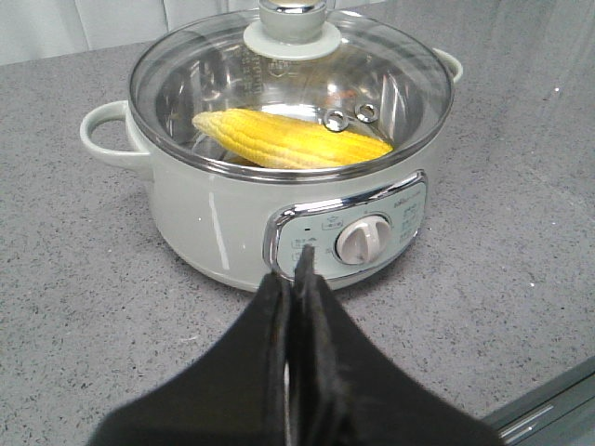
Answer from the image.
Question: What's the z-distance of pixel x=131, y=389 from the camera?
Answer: I'd estimate 30.7 cm.

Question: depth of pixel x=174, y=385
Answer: That's 6.2 cm.

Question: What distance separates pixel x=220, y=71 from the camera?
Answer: About 39.6 cm.

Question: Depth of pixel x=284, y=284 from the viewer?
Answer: That's 11.3 cm.

